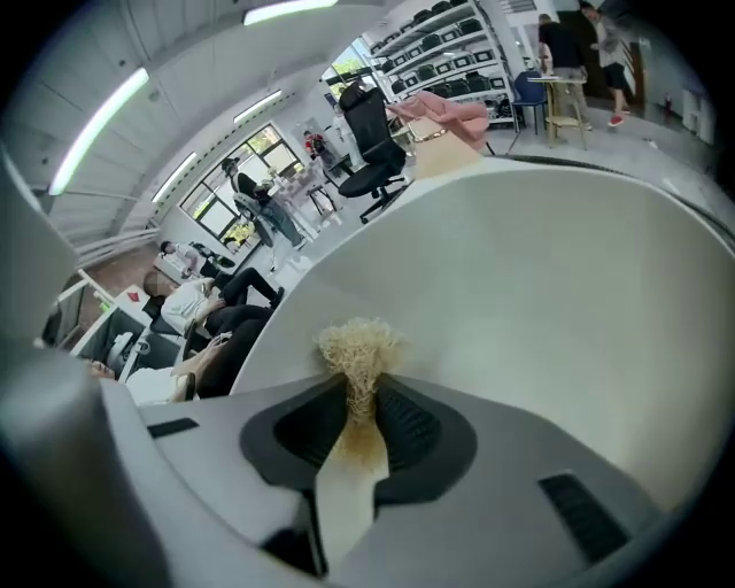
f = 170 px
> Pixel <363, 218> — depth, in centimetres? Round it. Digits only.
170
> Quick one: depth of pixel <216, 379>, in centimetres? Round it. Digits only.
55
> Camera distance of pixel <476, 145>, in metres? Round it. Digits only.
1.04
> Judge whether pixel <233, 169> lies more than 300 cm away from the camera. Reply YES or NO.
NO
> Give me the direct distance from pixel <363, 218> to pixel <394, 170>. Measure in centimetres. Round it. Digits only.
64
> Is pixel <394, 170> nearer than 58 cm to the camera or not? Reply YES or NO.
NO
